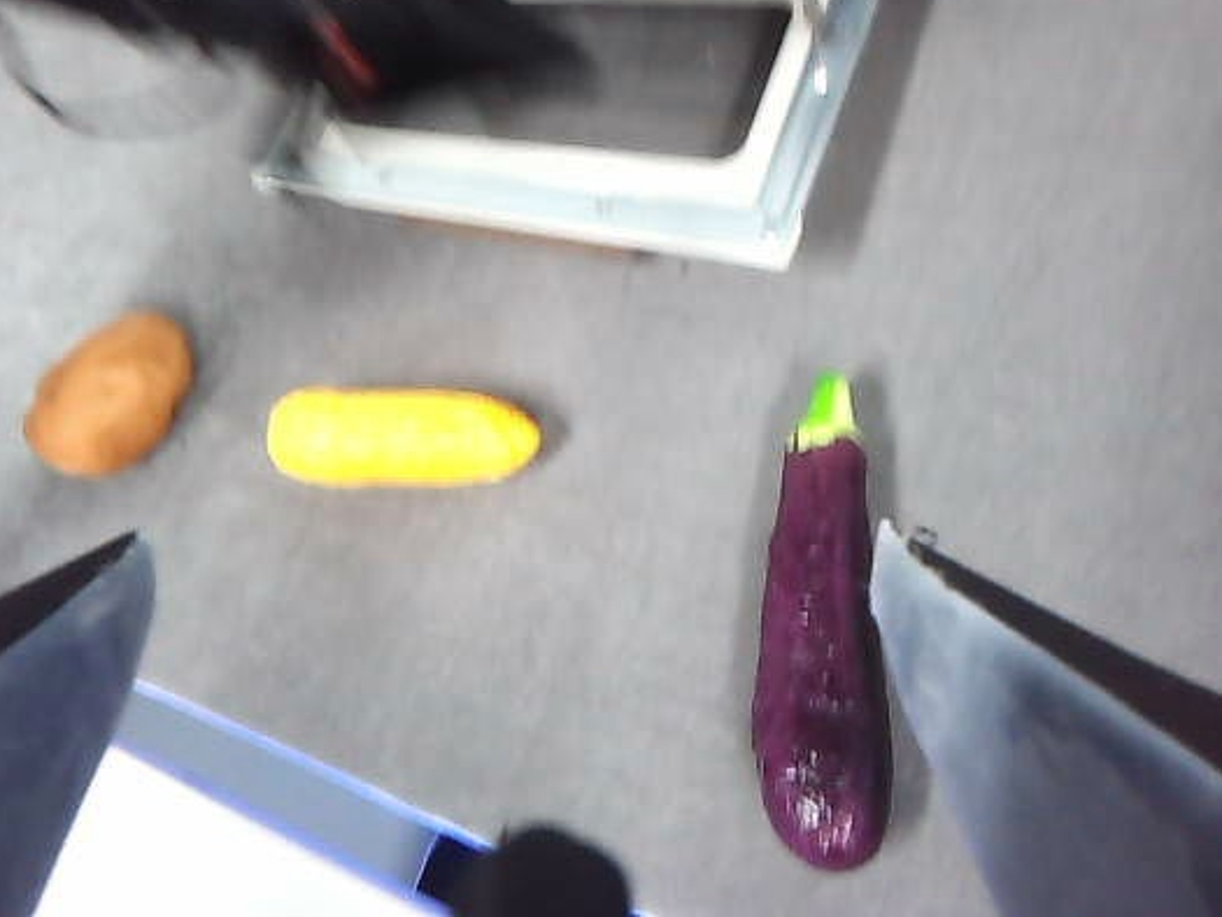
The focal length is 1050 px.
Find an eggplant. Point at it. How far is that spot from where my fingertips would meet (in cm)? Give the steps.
Where the fingertips would meet: at (527, 557), depth ≈ 13.4 cm
Eggplant: at (822, 743), depth ≈ 34.3 cm
Ahead = object depth − fingertip depth = 34.3 − 13.4 = 20.9 cm
Right of the fingertips ≈ 9.6 cm
Down from the fingertips ≈ 10.1 cm
Total distance = √(ahead² + right² + down²) = √(20.9² + 9.6² + 10.1²) = 25.1 cm
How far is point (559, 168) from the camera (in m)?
0.467
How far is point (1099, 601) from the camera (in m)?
0.359
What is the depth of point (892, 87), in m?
0.466
